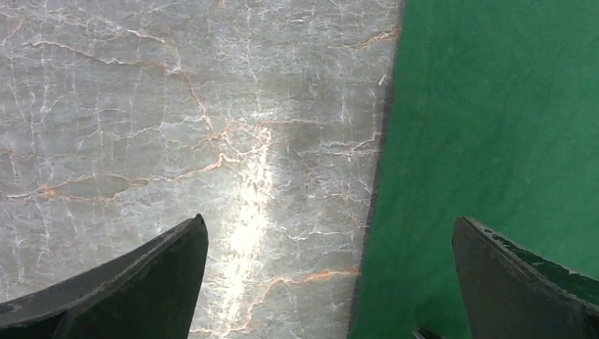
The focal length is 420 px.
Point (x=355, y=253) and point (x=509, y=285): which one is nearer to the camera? point (x=509, y=285)
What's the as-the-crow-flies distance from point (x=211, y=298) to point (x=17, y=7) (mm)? 234 millimetres
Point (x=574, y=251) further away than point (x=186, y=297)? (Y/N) Y
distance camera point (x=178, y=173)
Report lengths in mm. 299 millimetres
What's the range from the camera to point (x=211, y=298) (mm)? 306 millimetres
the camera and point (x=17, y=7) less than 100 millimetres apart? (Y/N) N
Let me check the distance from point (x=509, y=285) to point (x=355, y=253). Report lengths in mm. 202 millimetres
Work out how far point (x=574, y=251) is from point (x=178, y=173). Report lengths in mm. 284 millimetres
